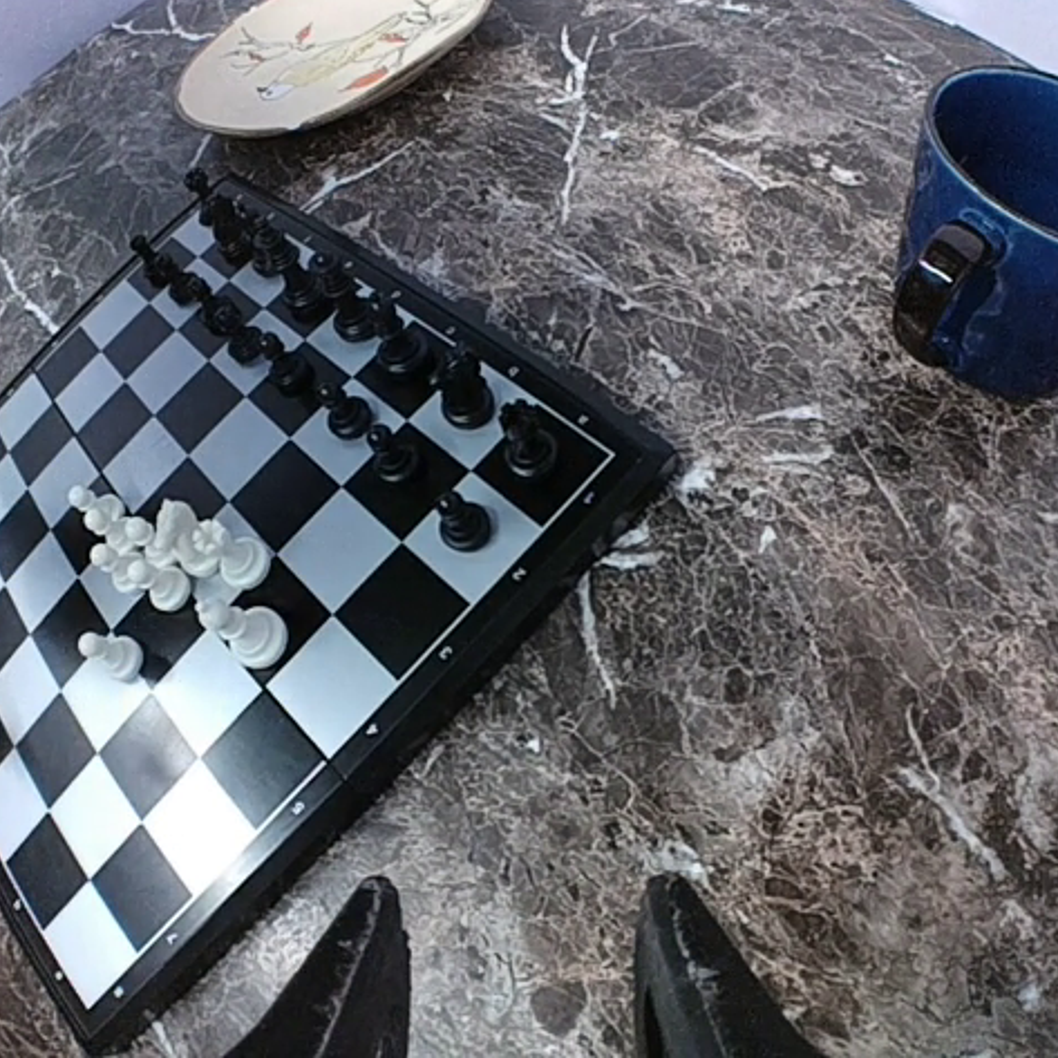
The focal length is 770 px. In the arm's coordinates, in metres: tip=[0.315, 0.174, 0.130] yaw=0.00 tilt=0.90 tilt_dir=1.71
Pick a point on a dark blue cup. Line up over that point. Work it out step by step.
Dark blue cup: at (1043, 206)
Spot straight below the gripper: (598, 884)
Error right in the image: about 0.184 m
Error up in the image: about 0.208 m
Image right, in the arm's axes = (cos(yaw), sin(yaw)) = (cos(0.00), sin(0.00)) = (1.000, 0.000)
Image up, in the arm's axes = (-sin(yaw), cos(yaw)) = (0.000, 1.000)
Move = error right * image right + error up * image up = 0.184 * (1.000, 0.000) + 0.208 * (0.000, 1.000) = (0.184, 0.208) m
Goal = tip + move = (0.315, 0.174) + (0.184, 0.208) = (0.499, 0.382) m
Length of the move = sqrt(0.184^2 + 0.208^2) = 0.278 m
Already lined up (within 0.02 m)? 0.278 >= 0.02, so no
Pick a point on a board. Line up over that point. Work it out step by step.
Board: at (139, 813)
Spot straight below the gripper: (598, 884)
Error right in the image: about -0.147 m
Error up in the image: about 0.015 m
Image right, in the arm's axes = (cos(yaw), sin(yaw)) = (cos(0.00), sin(0.00)) = (1.000, 0.000)
Image up, in the arm's axes = (-sin(yaw), cos(yaw)) = (0.000, 1.000)
Move = error right * image right + error up * image up = -0.147 * (1.000, 0.000) + 0.015 * (0.000, 1.000) = (-0.147, 0.015) m
Goal = tip + move = (0.315, 0.174) + (-0.147, 0.015) = (0.168, 0.189) m
Length of the move = sqrt((-0.147)^2 + 0.015^2) = 0.148 m
Already lined up (within 0.02 m)? 0.148 >= 0.02, so no
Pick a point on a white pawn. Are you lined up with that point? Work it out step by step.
White pawn: at (253, 631)
Spot straight below the gripper: (598, 884)
Error right in the image: about -0.101 m
Error up in the image: about 0.073 m
Image right, in the arm's axes = (cos(yaw), sin(yaw)) = (cos(0.00), sin(0.00)) = (1.000, 0.000)
Image up, in the arm's axes = (-sin(yaw), cos(yaw)) = (0.000, 1.000)
Move = error right * image right + error up * image up = -0.101 * (1.000, 0.000) + 0.073 * (0.000, 1.000) = (-0.101, 0.073) m
Goal = tip + move = (0.315, 0.174) + (-0.101, 0.073) = (0.214, 0.247) m
Length of the move = sqrt((-0.101)^2 + 0.073^2) = 0.125 m
Lined up (within 0.02 m)? 0.125 >= 0.02, so no
